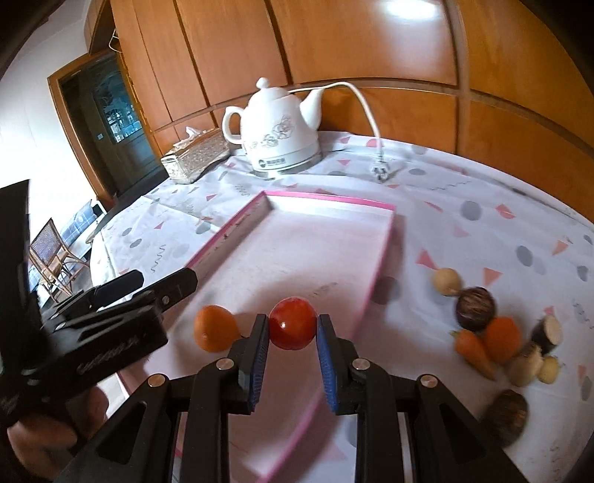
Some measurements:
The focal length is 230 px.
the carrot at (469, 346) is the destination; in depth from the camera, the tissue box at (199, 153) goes closer
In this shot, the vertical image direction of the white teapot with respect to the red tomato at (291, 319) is up.
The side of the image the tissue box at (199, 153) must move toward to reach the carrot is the right.
